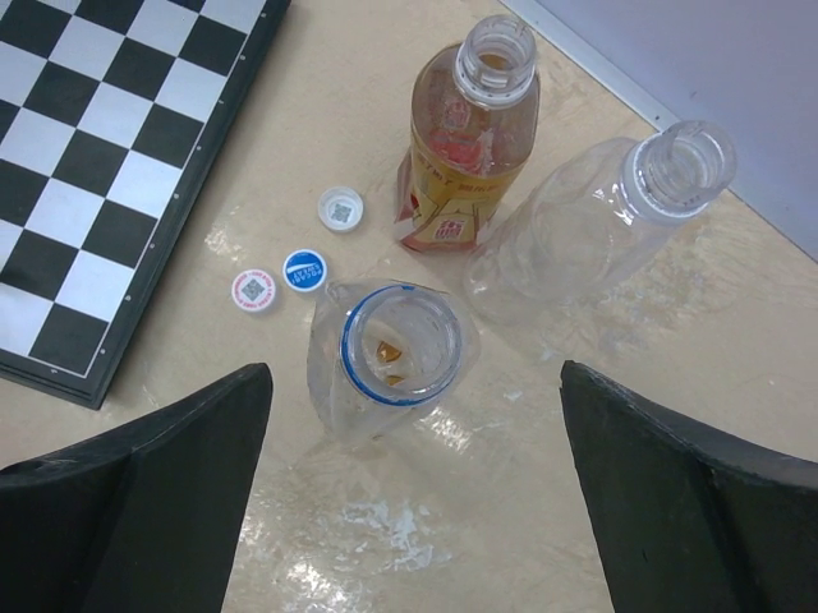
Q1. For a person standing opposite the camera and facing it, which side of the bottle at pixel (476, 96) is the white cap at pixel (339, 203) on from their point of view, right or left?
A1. Right.

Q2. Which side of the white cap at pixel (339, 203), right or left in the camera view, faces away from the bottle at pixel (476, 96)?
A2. Left.

